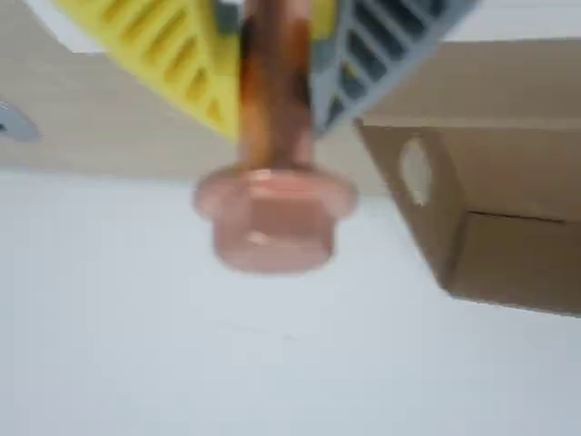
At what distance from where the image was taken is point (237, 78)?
4.46 inches

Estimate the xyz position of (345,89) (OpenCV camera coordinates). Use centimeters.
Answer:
(1.5, -3.6, 11.5)

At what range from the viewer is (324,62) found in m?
0.110

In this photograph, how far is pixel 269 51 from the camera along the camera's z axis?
11.1 centimetres

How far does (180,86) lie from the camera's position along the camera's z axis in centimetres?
11.3

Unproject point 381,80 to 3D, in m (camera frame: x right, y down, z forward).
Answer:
(0.023, -0.035, 0.105)

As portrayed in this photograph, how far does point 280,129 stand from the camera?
0.343ft

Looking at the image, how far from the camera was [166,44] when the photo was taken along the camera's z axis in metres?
0.105

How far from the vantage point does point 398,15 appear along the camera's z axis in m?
0.095

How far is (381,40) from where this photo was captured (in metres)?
0.100
